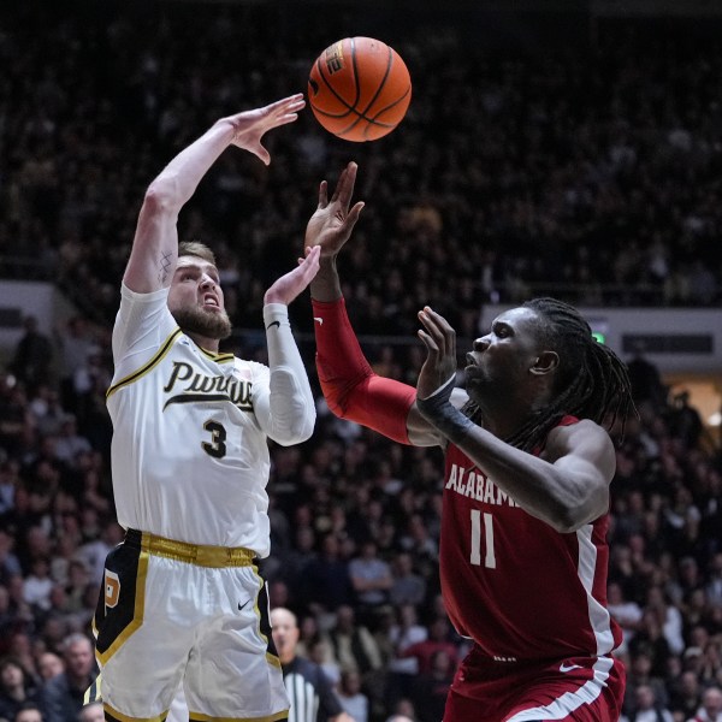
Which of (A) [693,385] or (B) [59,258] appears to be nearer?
(B) [59,258]

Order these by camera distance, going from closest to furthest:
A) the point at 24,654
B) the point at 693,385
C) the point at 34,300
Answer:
the point at 24,654, the point at 34,300, the point at 693,385

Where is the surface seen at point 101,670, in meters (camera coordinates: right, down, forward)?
(-0.85, 1.02, 4.42)

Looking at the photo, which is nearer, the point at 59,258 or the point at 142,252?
the point at 142,252

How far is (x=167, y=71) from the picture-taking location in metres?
19.5

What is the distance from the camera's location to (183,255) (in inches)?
197

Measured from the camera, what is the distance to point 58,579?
11.2m

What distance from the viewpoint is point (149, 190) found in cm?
461

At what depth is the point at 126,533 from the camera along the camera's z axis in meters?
4.54

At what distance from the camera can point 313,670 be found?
8.48m

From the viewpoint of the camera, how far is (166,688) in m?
4.39

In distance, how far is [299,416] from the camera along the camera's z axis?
4.41m

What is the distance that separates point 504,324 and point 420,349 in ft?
36.9

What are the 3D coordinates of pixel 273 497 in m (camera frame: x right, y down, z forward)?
(-0.85, 1.33, 13.07)

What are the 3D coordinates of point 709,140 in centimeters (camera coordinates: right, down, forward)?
(551, -349, 2127)

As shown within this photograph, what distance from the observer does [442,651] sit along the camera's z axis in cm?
1109

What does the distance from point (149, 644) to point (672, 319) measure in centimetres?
1450

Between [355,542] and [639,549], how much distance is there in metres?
3.04

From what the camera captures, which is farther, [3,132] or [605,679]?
[3,132]

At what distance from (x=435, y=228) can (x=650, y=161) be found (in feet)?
15.6

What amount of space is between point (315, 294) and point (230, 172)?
1286 centimetres

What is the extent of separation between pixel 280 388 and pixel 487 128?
16834 millimetres

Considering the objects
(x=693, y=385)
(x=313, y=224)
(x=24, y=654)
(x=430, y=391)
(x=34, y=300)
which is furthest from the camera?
(x=693, y=385)
